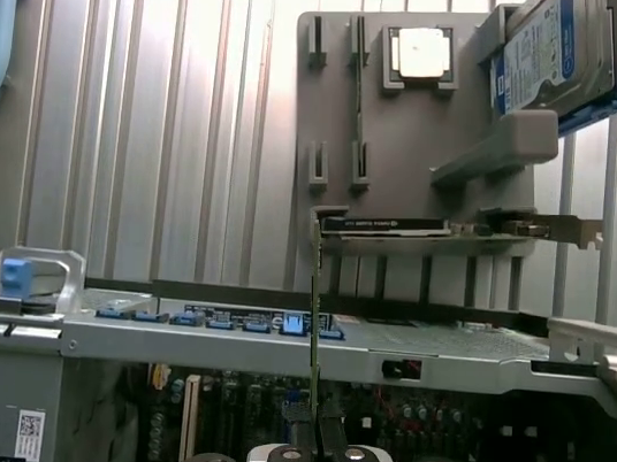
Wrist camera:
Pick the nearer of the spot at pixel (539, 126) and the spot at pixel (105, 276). spot at pixel (539, 126)
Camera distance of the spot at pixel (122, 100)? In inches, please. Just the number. 15.6
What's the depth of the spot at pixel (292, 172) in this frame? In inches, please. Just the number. 15.8
